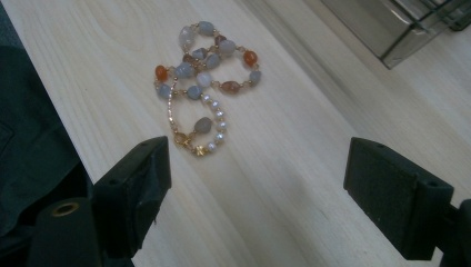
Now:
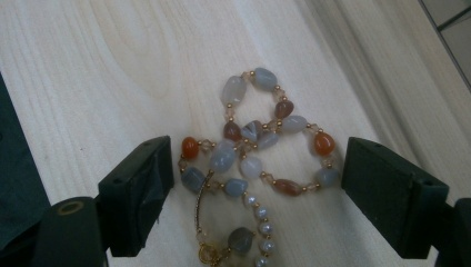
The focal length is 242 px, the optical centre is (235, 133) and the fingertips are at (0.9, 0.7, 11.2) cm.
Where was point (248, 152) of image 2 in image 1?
[201, 70]
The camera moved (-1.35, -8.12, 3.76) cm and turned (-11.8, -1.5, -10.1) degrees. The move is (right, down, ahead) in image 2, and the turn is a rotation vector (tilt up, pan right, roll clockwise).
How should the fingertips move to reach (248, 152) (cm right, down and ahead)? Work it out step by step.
Match in image 1: (201, 70)
Lens distortion: small
With the camera's turn undone = (201, 70) rotated by (11.8, 1.5, 10.1) degrees = (222, 8)
Parallax in y = 8 − 152 = -144 px
Pixels from centre = 8 − 133 = -125 px
Depth = (focal length × move down − pixels from centre × move ahead) / parallax = (242 × (-8.12) − (-125) × 3.76) / (-144) = (-1965.04 − (-470)) / (-144) = -1495.04 / (-144) = 10.4 cm
Right of the camera = (x − centre x) × depth / focal length = (248 − 235) × 10.4 / 242 = 0.6 cm
Down from the camera = (y − centre y) × depth / focal length = (152 − 133) × 10.4 / 242 = 0.8 cm
Offset = (right, down, depth) − fingertips = (0.6, 0.8, 10.4) − (0.9, 0.7, 11.2) = (-0.3, 0.1, -0.8) cm
Would the fingertips close on that exact spot? yes
